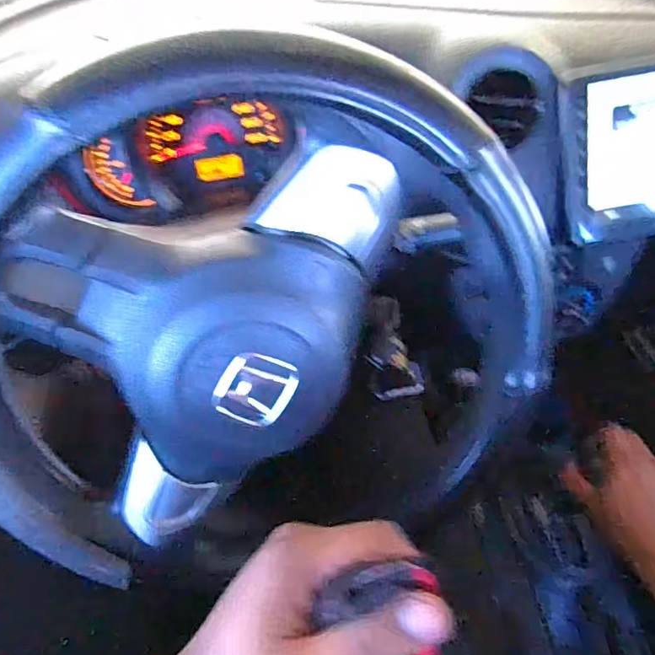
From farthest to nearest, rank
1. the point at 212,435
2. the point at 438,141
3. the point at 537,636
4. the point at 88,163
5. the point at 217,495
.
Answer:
the point at 537,636
the point at 88,163
the point at 217,495
the point at 212,435
the point at 438,141

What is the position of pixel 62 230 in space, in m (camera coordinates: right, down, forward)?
(-0.142, -0.052, 0.256)

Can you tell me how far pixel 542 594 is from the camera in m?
0.581

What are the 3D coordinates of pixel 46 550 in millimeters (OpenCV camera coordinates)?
(-178, 141, 300)

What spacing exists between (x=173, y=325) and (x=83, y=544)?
166mm

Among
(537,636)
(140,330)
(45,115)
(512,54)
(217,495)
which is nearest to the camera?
(45,115)

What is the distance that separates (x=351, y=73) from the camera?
0.826 ft

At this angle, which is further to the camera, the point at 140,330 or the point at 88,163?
the point at 88,163

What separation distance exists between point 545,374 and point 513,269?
80 mm

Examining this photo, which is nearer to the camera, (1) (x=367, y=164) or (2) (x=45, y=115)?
(2) (x=45, y=115)

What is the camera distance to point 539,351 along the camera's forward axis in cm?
31.6

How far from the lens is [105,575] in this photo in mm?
324

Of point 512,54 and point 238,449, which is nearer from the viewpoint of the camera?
point 238,449

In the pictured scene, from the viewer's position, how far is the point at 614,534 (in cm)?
49.5

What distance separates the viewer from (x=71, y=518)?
1.027 feet

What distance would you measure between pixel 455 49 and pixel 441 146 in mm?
234

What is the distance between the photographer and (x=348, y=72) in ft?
0.826

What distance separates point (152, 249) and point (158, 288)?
2.3cm

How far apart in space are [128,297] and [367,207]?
0.143m

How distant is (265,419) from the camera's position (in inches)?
11.94

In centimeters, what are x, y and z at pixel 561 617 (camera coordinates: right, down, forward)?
(25.6, 31.9, 55.8)

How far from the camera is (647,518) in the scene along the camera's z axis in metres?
0.473

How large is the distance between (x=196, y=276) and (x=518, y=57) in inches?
13.11
